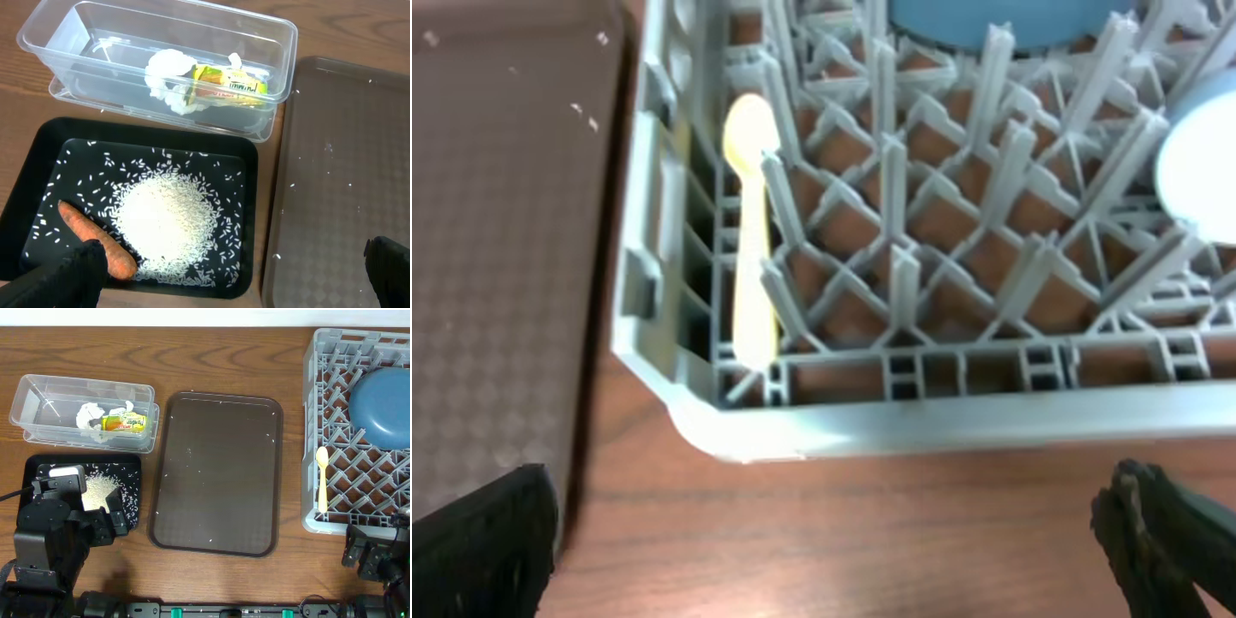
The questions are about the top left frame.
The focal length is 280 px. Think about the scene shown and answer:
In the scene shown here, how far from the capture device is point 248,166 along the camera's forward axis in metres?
0.371

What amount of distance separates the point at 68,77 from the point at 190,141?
180mm

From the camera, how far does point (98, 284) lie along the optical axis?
0.095m

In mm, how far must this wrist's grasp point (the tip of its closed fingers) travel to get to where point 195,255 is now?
253

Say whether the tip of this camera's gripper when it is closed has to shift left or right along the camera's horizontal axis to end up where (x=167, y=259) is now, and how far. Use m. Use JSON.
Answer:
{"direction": "left", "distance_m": 0.053}

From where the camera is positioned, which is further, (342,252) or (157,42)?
(157,42)

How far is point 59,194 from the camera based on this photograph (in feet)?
1.196

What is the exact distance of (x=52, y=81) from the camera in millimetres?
439

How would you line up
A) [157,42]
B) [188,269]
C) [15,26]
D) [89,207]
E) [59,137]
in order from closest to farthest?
1. [188,269]
2. [89,207]
3. [59,137]
4. [157,42]
5. [15,26]

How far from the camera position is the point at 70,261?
80 millimetres

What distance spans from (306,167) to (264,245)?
12.3 cm

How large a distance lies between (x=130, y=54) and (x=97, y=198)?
0.237 metres

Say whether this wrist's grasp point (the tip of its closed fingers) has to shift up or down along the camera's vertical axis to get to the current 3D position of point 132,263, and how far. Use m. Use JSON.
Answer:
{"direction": "down", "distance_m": 0.086}

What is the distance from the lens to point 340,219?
0.346m

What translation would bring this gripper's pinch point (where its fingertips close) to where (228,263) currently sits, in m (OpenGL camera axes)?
(0.019, -0.096, -0.232)

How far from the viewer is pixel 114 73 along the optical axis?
0.346 meters

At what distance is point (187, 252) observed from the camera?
13.13 inches

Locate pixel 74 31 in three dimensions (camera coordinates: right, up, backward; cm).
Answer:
(-18.8, 17.7, -42.3)

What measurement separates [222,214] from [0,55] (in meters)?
0.426

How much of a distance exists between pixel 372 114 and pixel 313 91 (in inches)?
3.98

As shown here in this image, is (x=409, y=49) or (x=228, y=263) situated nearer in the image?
(x=228, y=263)

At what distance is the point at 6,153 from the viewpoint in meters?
0.395

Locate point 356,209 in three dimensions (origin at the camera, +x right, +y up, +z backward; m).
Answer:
(0.203, -0.075, -0.350)

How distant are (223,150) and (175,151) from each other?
0.066 metres

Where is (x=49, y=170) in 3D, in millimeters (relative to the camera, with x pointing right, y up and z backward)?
(-198, -21, -376)

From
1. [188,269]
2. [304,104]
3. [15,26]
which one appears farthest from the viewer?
[15,26]

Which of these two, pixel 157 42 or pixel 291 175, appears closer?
pixel 291 175
